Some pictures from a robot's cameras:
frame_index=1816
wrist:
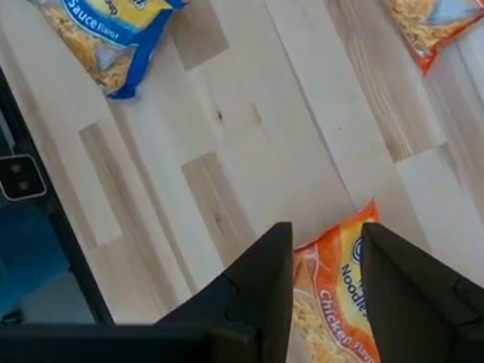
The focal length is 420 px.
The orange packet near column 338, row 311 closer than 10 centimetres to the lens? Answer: Nope.
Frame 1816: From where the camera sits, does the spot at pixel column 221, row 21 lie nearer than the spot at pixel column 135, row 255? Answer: Yep.
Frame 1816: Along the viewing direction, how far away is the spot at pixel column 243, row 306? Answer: Approx. 6.5 centimetres.
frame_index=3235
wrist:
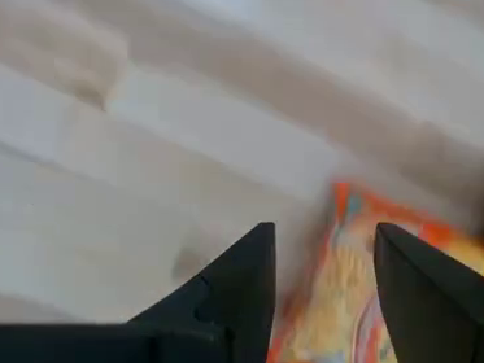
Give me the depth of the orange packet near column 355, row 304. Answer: Approx. 26.1 centimetres.
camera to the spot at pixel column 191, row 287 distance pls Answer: Approx. 7.3 centimetres.
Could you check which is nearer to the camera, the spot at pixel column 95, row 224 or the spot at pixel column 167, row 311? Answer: The spot at pixel column 167, row 311.
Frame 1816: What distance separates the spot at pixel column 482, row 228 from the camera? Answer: Approx. 31.0 centimetres.
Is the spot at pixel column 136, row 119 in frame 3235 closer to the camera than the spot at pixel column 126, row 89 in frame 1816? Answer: Yep.
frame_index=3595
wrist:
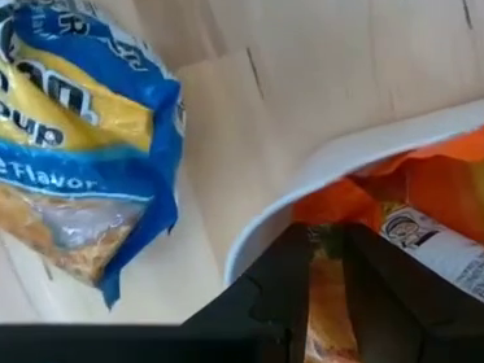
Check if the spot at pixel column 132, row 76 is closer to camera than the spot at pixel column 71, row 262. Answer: Yep.
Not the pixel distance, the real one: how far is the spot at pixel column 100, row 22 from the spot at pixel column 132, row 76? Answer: Approx. 3.0 centimetres.
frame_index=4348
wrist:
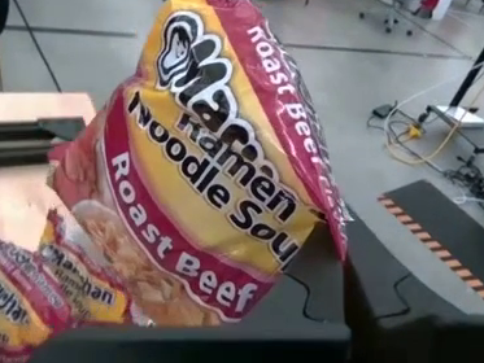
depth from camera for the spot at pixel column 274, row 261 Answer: Approx. 11.1 centimetres.
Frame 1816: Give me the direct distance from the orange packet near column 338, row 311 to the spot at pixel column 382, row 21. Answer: Approx. 22.6 centimetres.
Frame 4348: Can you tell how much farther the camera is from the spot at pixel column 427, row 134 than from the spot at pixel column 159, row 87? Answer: Approx. 289.3 centimetres.
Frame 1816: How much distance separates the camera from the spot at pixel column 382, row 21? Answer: Approx. 31.6 centimetres.
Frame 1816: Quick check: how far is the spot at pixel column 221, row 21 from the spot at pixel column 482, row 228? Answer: Approx. 27.4 centimetres.
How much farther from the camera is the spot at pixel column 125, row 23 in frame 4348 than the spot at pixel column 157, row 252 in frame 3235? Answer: 288.1 centimetres.
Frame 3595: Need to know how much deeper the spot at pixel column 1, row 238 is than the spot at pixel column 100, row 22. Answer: Approx. 7.5 centimetres.
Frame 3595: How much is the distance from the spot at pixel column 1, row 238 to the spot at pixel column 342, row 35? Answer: Approx. 17.8 centimetres.
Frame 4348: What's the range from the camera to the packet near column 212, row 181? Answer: Approx. 11.5 centimetres.
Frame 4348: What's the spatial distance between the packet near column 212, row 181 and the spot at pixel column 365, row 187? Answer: Approx. 231.5 centimetres.
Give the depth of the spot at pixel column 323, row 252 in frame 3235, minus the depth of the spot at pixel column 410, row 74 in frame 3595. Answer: 11.1 centimetres.
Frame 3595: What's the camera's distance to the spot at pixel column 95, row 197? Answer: Approx. 14.2 centimetres.
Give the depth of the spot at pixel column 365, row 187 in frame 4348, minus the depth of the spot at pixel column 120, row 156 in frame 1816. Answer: 190.4 centimetres.
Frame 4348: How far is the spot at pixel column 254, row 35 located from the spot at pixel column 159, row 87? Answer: Approx. 3.2 centimetres.
